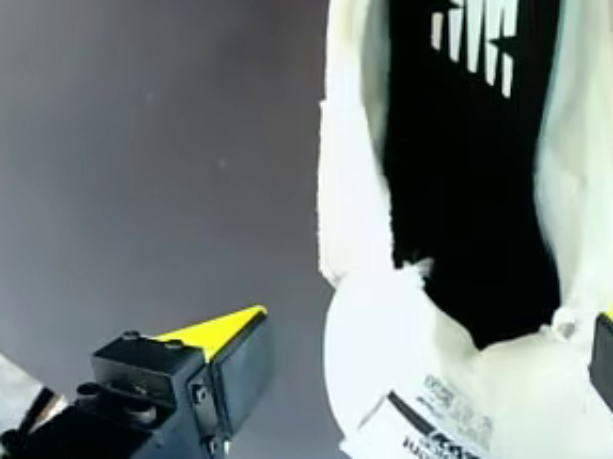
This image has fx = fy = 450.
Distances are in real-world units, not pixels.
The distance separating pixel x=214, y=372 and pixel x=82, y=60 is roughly 0.228 m.
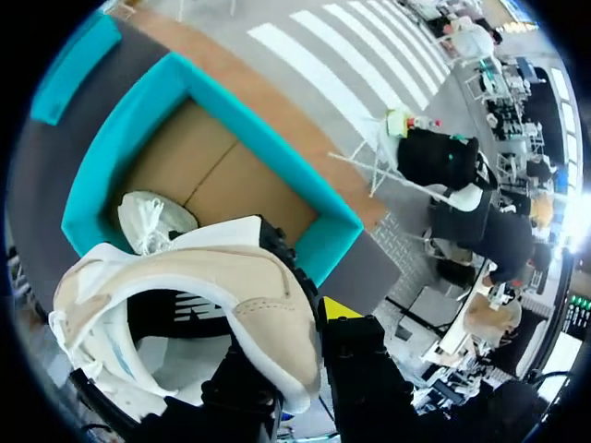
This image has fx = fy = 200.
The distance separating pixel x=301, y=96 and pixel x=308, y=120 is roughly 0.180 m.
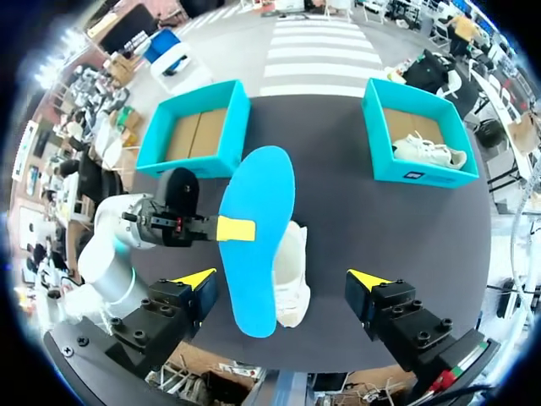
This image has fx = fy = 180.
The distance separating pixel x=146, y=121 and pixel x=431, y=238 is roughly 3.061 m.
